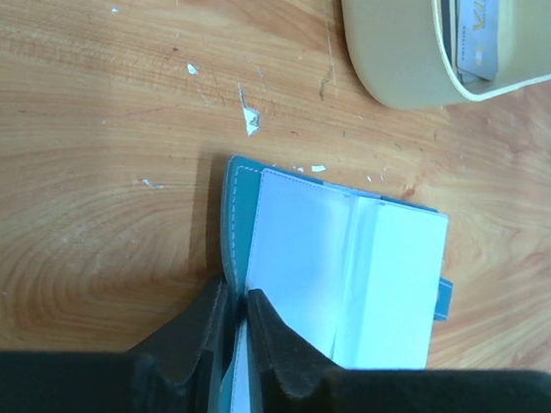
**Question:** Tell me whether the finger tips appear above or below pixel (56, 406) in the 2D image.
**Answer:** above

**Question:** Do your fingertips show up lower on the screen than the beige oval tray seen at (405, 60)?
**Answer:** yes

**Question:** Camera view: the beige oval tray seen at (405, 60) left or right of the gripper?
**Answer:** right

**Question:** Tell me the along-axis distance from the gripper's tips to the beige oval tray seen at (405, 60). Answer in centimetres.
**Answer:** 7.9

